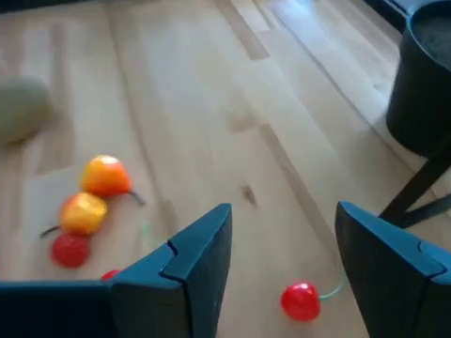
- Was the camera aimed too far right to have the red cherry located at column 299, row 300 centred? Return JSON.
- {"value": "no"}
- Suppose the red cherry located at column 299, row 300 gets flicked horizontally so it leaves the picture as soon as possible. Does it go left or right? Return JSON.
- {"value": "right"}
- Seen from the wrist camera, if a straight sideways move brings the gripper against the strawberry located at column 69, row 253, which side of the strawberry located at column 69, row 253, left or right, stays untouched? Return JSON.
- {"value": "left"}
